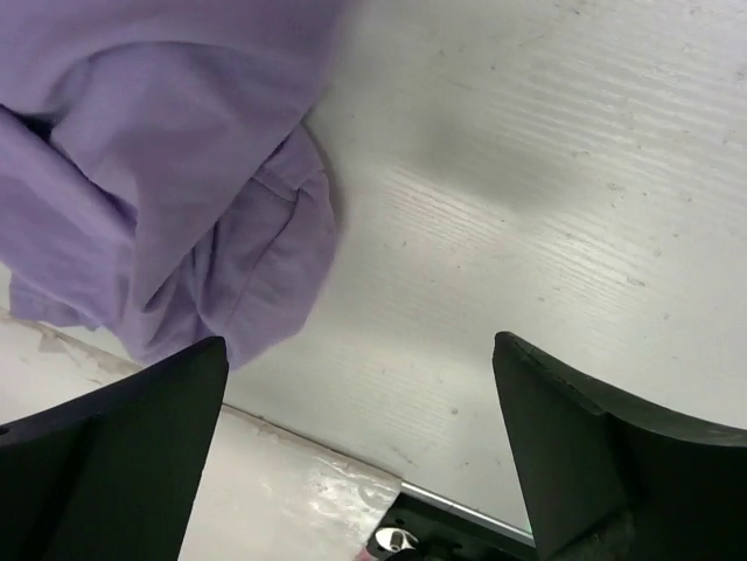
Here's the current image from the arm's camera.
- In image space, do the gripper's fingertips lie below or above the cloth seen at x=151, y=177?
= below
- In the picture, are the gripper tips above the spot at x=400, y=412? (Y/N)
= Y
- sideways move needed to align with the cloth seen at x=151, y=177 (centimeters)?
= left: 7.2
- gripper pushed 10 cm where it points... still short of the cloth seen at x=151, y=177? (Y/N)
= N
